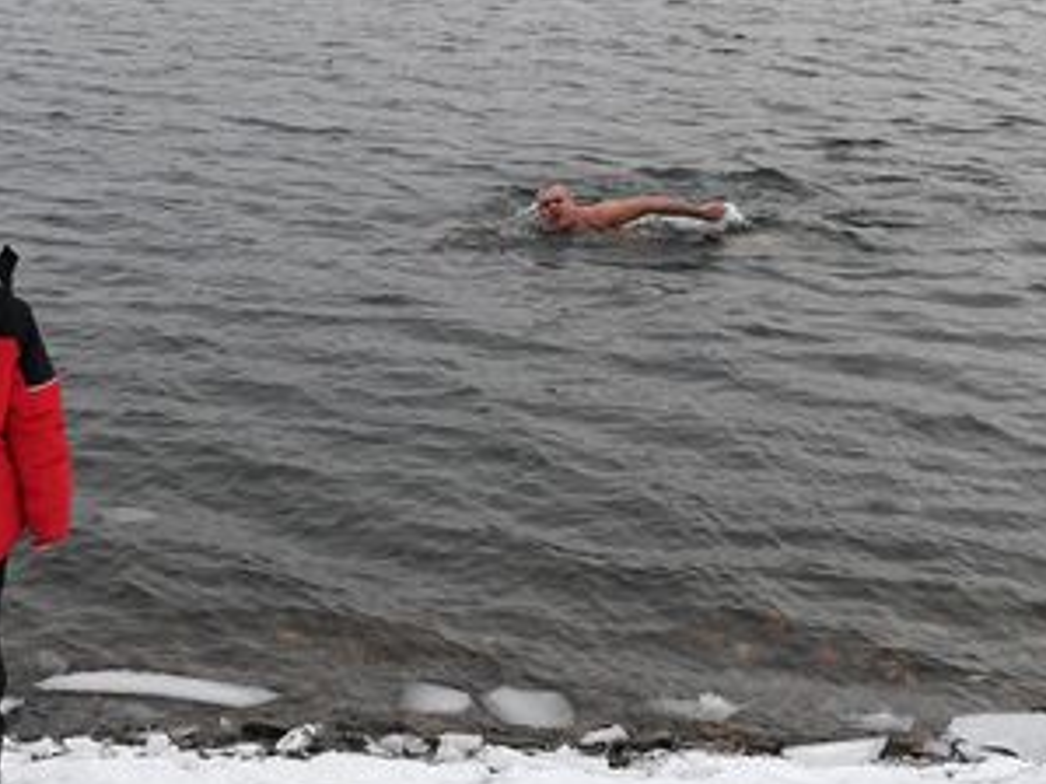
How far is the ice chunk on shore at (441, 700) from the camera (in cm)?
901.6
